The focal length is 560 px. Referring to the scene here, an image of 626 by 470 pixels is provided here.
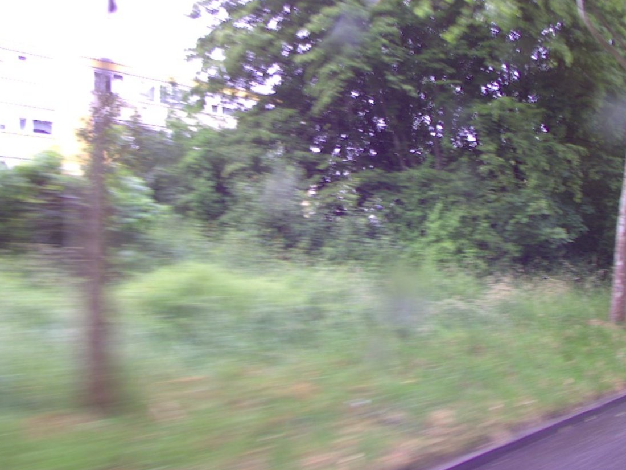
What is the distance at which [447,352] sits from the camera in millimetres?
7469

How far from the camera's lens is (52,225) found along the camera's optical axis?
37.4 feet

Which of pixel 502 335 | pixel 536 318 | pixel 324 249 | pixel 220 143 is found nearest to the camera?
pixel 502 335

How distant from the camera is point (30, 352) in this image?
463cm

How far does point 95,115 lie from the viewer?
4.35 meters

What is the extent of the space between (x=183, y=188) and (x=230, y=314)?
10.2 meters

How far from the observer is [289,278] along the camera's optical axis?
9.06 metres

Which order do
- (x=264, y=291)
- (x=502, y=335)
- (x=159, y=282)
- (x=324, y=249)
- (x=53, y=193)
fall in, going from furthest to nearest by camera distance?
(x=324, y=249), (x=53, y=193), (x=502, y=335), (x=264, y=291), (x=159, y=282)

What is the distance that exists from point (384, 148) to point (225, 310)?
15.7 meters

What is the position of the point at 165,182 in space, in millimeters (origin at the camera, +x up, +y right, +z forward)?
(1613, -4713, 18276)

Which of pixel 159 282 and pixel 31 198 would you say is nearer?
pixel 159 282

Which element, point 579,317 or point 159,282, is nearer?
point 159,282

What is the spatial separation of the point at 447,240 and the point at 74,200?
933cm

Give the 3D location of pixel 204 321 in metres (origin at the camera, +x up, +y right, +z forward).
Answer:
(-1.03, -1.35, 7.00)

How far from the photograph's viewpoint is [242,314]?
7226 millimetres

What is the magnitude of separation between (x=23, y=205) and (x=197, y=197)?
7078 millimetres

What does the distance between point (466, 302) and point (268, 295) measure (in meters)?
4.17

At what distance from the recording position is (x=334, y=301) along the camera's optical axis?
901cm

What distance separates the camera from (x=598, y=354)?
7.77 metres

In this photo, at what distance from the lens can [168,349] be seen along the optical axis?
572 cm

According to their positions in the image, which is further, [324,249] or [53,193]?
[324,249]

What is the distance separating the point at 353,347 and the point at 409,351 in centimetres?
76

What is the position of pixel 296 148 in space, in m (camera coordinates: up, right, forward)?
(2.64, -0.54, 18.27)
